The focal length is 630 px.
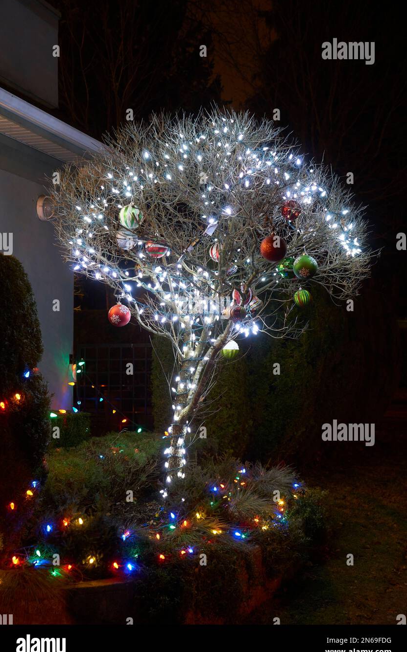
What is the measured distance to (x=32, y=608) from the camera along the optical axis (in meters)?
4.19

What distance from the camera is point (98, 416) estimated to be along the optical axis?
11.4 m

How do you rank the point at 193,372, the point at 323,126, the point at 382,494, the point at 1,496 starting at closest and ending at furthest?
the point at 1,496, the point at 193,372, the point at 382,494, the point at 323,126

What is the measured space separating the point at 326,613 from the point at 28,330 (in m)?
3.19

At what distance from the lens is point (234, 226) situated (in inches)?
255

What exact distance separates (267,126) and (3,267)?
3461mm

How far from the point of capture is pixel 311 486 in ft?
29.5

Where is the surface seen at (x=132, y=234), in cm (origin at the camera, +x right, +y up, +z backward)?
(-70, 91, -630)

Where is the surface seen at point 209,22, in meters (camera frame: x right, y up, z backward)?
(0.15, 7.73, -16.19)

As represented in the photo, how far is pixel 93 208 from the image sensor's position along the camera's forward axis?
663 cm

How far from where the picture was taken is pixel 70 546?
462 cm

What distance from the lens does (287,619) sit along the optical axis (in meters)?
4.89

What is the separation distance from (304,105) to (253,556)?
12196 mm

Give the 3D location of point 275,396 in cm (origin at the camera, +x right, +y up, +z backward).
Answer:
(106, -103, -929)

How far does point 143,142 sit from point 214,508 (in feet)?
12.6

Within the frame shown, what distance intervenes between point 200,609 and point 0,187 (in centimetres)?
569

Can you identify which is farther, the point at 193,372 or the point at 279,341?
the point at 279,341

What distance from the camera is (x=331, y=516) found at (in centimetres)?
754

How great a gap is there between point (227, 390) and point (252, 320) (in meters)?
1.88

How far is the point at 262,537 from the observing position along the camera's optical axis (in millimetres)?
5465

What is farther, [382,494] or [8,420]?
[382,494]

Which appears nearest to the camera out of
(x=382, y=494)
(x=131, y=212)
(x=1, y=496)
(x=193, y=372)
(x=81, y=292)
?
(x=1, y=496)

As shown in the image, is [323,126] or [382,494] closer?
[382,494]
